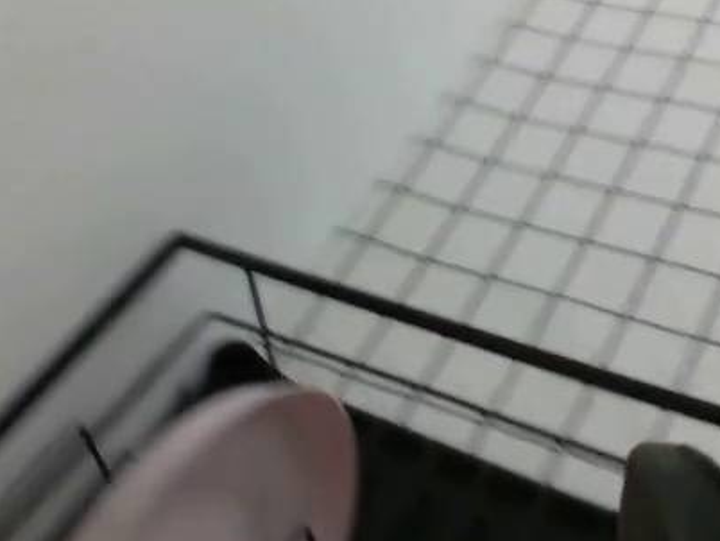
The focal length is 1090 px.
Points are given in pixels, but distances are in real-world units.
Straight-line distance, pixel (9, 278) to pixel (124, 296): 76 mm.
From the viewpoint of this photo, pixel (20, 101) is 407 mm away.
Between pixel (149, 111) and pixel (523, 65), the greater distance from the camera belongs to pixel (523, 65).
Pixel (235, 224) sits 572 mm from the camera.
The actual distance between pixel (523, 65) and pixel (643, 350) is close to 314 mm.
